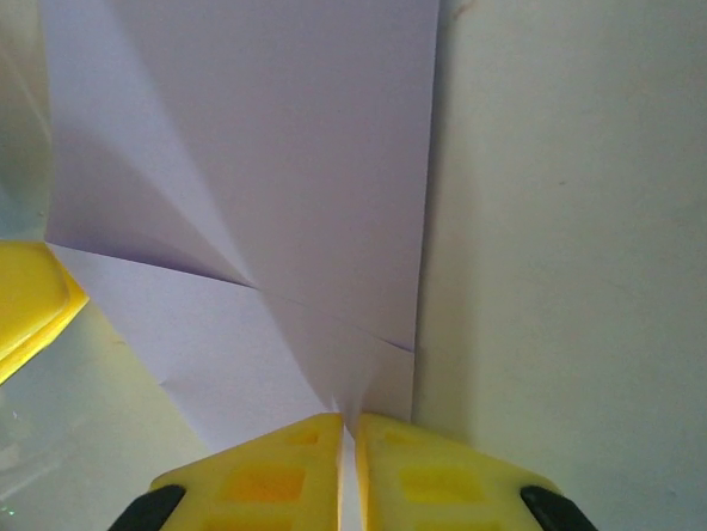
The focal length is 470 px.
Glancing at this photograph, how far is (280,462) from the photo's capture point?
0.232ft

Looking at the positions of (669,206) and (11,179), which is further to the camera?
(11,179)

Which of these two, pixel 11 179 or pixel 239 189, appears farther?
pixel 11 179

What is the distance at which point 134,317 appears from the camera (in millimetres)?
122

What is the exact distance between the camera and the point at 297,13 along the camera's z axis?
72 millimetres

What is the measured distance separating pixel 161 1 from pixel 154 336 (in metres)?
0.078

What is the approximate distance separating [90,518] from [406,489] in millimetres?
208

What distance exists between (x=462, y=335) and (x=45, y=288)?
0.102 meters

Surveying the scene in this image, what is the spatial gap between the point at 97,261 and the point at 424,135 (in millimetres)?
94

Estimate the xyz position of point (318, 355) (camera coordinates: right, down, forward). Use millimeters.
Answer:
(-7, 18, 94)

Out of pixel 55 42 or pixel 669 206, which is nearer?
pixel 669 206

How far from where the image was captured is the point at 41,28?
11.0cm

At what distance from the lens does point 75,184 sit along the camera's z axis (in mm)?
121

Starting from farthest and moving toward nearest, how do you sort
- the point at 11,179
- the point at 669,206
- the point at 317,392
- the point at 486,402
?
the point at 11,179 → the point at 317,392 → the point at 486,402 → the point at 669,206

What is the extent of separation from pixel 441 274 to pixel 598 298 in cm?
2.2

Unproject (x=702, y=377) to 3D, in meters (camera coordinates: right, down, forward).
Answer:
(0.043, 0.014, 0.058)

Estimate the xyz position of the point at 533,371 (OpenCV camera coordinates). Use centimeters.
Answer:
(2.7, 1.6, 7.0)

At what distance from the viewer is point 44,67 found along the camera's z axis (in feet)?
0.373

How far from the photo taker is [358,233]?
7.9 cm

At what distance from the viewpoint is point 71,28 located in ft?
0.339

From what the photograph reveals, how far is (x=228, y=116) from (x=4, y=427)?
0.245 meters

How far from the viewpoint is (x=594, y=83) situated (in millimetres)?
55

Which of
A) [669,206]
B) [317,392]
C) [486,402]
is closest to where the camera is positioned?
[669,206]
